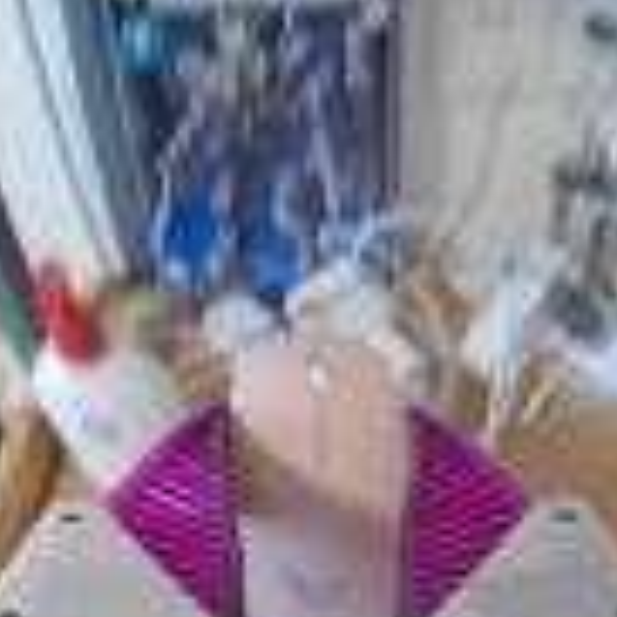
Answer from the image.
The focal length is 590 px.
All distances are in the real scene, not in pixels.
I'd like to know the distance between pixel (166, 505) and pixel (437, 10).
15.6 in
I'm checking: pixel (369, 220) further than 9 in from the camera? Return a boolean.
True
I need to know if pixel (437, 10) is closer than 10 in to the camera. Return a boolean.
False
